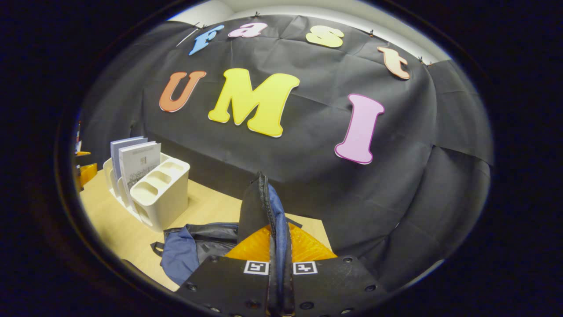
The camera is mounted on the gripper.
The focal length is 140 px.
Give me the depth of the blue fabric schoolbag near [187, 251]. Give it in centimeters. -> 26.7 cm
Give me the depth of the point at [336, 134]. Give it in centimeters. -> 48.0 cm
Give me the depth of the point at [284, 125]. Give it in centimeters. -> 51.9 cm
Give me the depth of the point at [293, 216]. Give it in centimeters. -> 64.3 cm
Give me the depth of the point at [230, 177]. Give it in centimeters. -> 60.8 cm
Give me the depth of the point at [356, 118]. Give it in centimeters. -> 44.1 cm
